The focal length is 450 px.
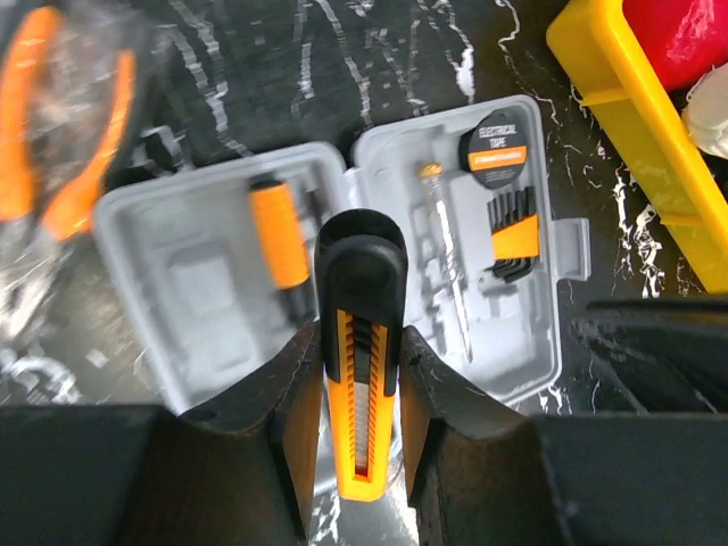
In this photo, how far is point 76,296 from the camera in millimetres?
223

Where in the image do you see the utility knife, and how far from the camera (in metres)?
[363,269], 0.116 metres

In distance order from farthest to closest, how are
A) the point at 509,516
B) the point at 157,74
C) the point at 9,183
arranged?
the point at 157,74
the point at 9,183
the point at 509,516

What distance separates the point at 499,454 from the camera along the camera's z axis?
1.50 inches

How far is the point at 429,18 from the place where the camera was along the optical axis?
25.4 centimetres

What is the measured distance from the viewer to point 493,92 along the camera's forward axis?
0.279m

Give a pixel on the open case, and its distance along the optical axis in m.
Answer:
[170,272], 0.227 m

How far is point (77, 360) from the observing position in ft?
0.753

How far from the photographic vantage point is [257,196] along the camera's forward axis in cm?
22.2

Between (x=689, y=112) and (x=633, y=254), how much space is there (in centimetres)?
13.1

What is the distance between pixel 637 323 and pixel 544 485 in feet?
0.568

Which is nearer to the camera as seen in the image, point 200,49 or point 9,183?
point 9,183

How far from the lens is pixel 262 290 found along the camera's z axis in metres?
0.247

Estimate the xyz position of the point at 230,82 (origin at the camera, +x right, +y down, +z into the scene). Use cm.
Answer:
(-6.9, -10.0, 22.6)

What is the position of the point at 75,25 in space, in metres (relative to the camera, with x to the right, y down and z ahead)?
(-0.126, -0.109, 0.190)

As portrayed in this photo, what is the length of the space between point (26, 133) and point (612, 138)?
0.346 m

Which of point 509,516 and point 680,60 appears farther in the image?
point 680,60

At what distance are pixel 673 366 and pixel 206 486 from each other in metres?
0.184

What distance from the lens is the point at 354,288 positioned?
119mm
